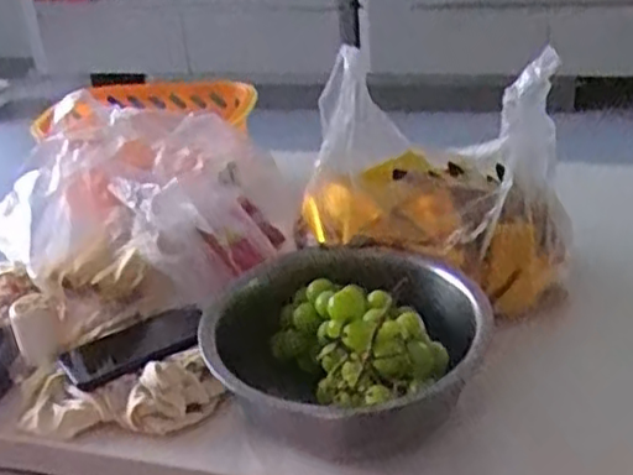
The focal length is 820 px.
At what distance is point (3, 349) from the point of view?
0.894m

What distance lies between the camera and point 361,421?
69.1 cm

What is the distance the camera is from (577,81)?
8.843 ft

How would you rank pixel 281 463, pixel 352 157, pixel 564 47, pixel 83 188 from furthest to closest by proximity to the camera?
pixel 564 47, pixel 83 188, pixel 352 157, pixel 281 463

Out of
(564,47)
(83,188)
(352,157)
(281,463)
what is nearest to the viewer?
(281,463)

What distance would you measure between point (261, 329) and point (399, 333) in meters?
0.219

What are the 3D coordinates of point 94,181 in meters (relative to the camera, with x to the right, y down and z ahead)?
(-0.278, -0.070, 1.020)

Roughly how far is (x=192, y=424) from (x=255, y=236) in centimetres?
31.2

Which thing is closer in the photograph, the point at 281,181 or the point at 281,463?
the point at 281,463

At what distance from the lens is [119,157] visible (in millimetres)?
1005

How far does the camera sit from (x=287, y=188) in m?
1.128

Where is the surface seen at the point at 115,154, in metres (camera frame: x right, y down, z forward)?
(-0.245, -0.102, 0.995)

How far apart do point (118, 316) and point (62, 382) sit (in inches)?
4.44

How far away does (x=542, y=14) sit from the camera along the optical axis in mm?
2605

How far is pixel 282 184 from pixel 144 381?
413mm

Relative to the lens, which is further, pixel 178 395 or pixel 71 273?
pixel 71 273

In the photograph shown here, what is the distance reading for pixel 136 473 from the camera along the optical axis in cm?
79.2

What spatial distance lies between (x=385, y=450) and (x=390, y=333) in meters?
0.145

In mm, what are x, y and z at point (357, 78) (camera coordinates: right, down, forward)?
(41, -157, 812)

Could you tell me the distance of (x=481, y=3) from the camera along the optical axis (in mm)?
2563

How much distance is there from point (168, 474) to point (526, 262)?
1.406ft

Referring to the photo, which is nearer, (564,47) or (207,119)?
(207,119)

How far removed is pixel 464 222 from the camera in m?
0.828
